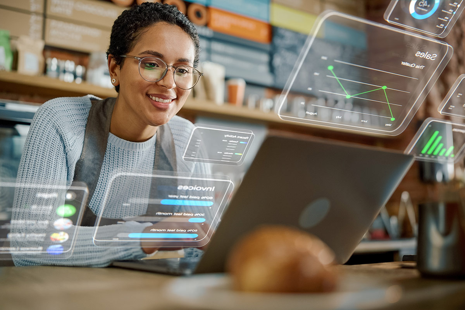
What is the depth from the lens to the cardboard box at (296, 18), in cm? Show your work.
Edges: (269, 12), (313, 24)
Actual span across the view ≈ 34.5 cm
Apparent span = sqrt((313 - 269)^2 + (24 - 12)^2) = 46 px
Focal length ≈ 410 px
Distance from the camera = focal length * actual span / apparent span = 410 * 34.5 / 46 = 307.5 cm
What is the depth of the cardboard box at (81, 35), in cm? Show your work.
Edges: (45, 31), (109, 42)
Actual span across the view ≈ 36.1 cm
Apparent span = sqrt((109 - 45)^2 + (42 - 31)^2) = 65 px
Distance from the camera = focal length * actual span / apparent span = 410 * 36.1 / 65 = 227.7 cm
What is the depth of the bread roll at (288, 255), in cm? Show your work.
Edges: (227, 259), (334, 259)
Actual span across the view ≈ 9.8 cm
Apparent span = 334 - 227 = 107 px
Distance from the camera = focal length * actual span / apparent span = 410 * 9.8 / 107 = 37.6 cm
